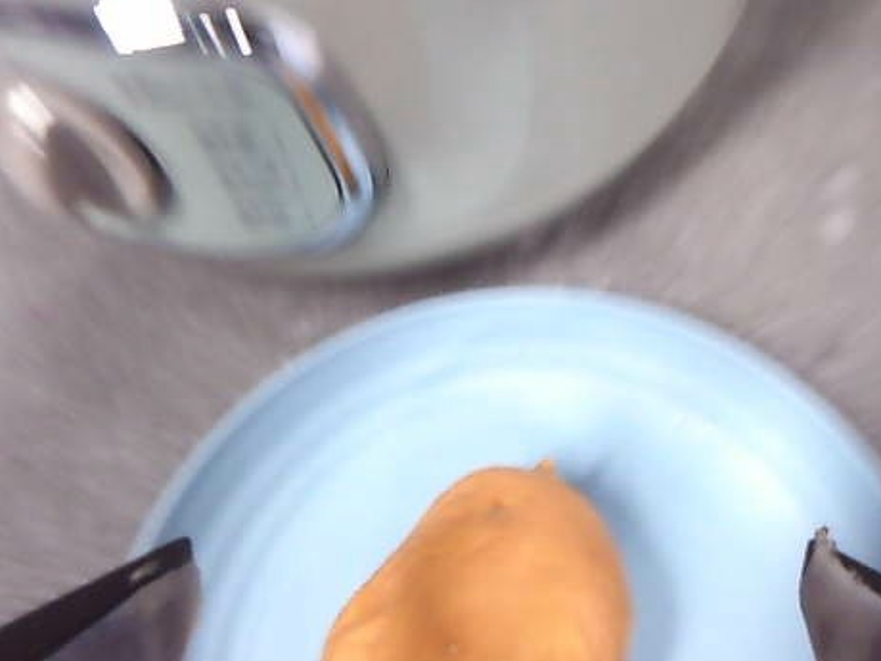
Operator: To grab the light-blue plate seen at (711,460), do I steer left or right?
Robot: right
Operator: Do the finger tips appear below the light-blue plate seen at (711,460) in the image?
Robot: yes
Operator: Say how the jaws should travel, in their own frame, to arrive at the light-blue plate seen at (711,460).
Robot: right by 5.7 cm, down by 2.9 cm, forward by 9.6 cm
